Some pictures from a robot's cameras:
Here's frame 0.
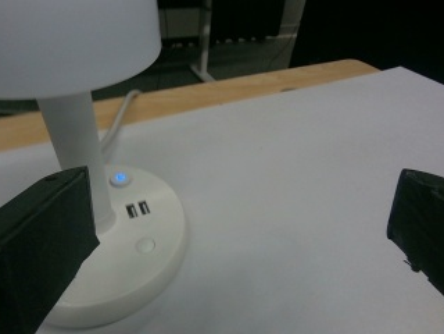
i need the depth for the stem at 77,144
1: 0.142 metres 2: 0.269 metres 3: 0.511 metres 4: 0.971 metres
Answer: 1
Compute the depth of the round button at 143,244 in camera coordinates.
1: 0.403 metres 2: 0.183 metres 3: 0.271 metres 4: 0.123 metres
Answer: 2
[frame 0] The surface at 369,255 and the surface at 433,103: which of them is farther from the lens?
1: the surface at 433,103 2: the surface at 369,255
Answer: 1
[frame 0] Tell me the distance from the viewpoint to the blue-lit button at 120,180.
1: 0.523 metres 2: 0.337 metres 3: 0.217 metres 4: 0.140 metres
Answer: 3
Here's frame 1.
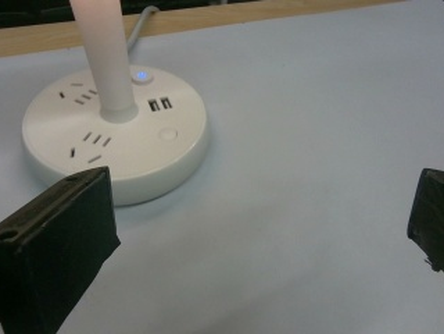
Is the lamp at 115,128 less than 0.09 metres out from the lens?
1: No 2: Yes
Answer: 1
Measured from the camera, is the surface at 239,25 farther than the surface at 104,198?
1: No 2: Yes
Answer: 2
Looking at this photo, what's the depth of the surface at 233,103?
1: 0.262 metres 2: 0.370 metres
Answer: 1
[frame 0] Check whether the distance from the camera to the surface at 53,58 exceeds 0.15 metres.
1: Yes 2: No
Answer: 2
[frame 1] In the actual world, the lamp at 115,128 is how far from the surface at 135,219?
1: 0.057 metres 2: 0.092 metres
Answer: 1
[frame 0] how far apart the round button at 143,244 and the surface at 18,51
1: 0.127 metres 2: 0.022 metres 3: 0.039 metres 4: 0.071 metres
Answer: 1
